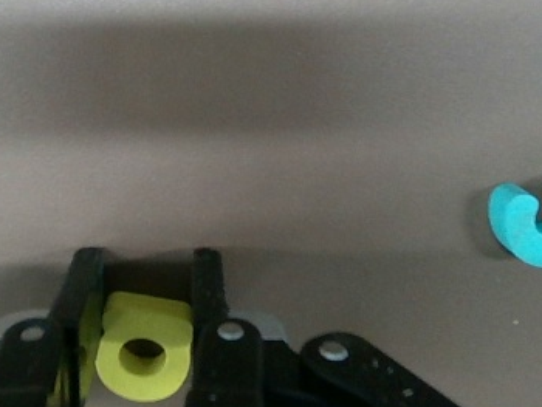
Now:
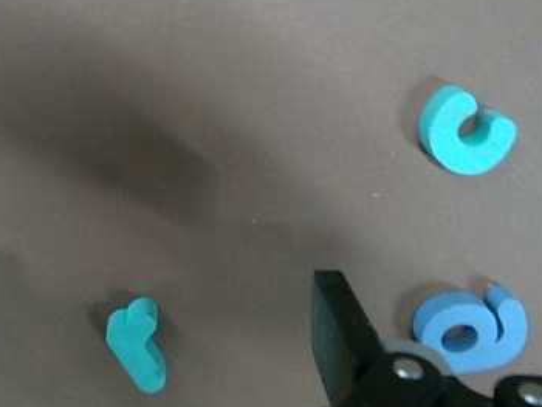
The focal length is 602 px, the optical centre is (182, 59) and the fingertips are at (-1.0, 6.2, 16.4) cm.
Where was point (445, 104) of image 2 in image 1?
[508, 209]
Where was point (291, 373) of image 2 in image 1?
out of view
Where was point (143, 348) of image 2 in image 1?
out of view
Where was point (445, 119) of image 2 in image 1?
[517, 221]
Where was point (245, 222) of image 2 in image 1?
out of view
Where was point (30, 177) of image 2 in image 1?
out of view
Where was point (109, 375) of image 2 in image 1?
out of view
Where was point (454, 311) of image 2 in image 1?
out of view
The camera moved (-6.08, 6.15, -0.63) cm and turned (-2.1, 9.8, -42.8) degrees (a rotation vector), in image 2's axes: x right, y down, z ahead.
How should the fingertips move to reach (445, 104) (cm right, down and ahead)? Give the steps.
Same point in image 1: (508, 209)
Lens distortion: small
Without the rotation = (508, 209) rotated by (2.1, -9.8, 42.8) degrees = (227, 314)
Parallax in x = 227 − 445 = -218 px
Pixels from centre = 227 − 182 = 45 px
Depth = (focal length × move right − pixels from centre × move ahead) ÷ parallax = (602 × (-6.08) − 45 × (-0.63)) ÷ (-218) = (-3660.16 − (-28.35)) ÷ (-218) = -3631.81 ÷ (-218) = 16.7 cm
Right of the camera = (x − centre x) × depth ÷ focal length = (445 − 182) × 16.7 ÷ 602 = 7.3 cm
Down from the camera = (y − centre y) × depth ÷ focal length = (104 − 59) × 16.7 ÷ 602 = 1.2 cm
Offset = (right, down, depth) − fingertips = (7.3, 1.2, 16.7) − (-1.0, 6.2, 16.4) = (8.3, -5.0, 0.3) cm
Between the fingers? no
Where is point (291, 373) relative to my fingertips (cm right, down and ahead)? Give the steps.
Same point in image 1: out of view, so can't triangulate
Estimated depth ≈ 18.9 cm
Right of the camera ≈ 3.5 cm
Down from the camera ≈ 10.0 cm
Offset = (right, down, depth) − fingertips = (3.5, 10.0, 18.9) − (-1.0, 6.2, 16.4) = (4.5, 3.8, 2.5) cm
Between the fingers? no
